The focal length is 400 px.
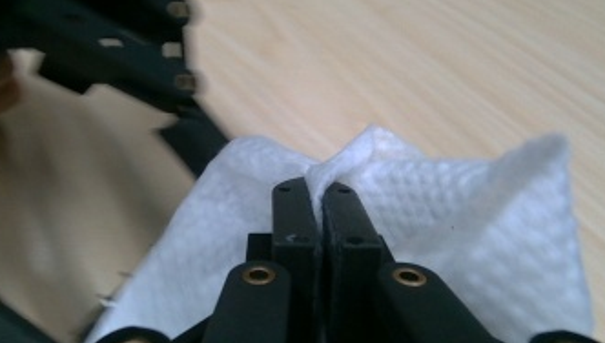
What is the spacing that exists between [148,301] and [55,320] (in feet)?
0.23

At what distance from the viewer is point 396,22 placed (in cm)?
24.3

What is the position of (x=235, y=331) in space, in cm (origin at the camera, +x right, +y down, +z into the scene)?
(-0.9, 2.2, 5.3)

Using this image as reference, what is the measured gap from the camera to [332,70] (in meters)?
0.21

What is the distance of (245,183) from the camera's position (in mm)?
94

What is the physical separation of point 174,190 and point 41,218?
0.165ft

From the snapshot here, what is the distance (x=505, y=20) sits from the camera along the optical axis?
257 millimetres

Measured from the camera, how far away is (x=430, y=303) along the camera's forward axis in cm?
6.0

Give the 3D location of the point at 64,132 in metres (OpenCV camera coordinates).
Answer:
(-0.104, -0.017, 0.166)

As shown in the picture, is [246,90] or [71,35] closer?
[71,35]

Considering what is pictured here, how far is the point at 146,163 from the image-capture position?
0.16 meters

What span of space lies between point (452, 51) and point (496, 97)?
3.8 cm

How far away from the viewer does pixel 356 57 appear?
21.9cm

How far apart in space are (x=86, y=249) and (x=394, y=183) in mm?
111

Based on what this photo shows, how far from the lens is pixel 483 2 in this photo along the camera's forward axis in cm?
26.7

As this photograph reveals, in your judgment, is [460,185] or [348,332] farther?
[460,185]

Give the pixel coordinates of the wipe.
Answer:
[476,228]
